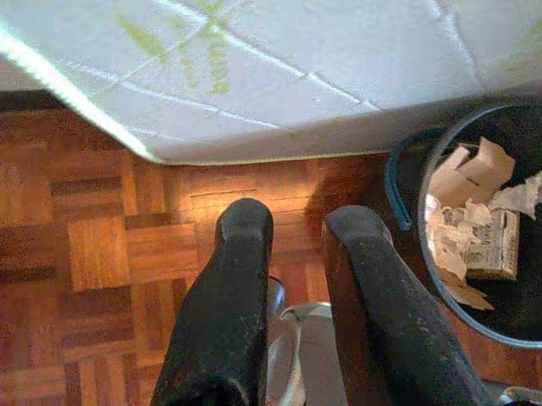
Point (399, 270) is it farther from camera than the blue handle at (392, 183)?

Nope

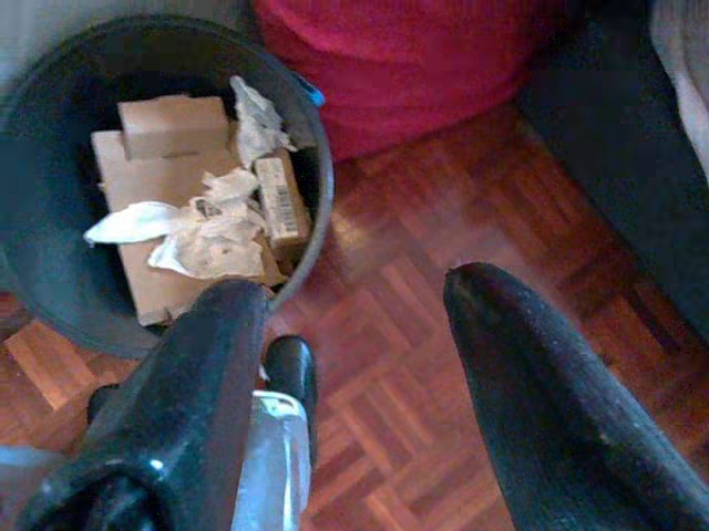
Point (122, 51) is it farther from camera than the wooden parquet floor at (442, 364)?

Nope

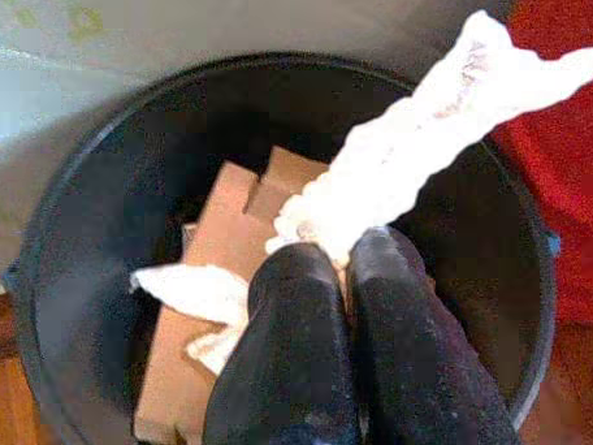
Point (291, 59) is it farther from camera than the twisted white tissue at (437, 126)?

Yep

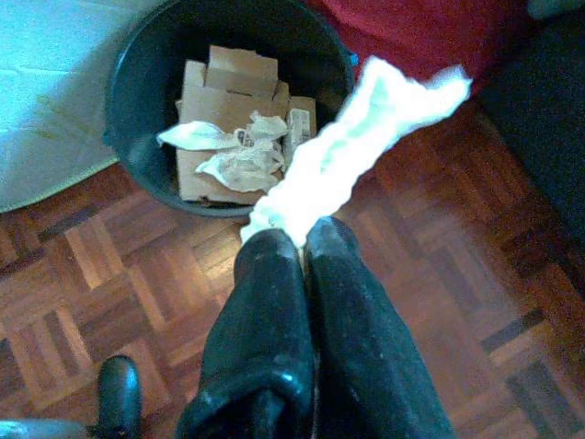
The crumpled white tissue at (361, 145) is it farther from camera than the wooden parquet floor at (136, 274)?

Nope

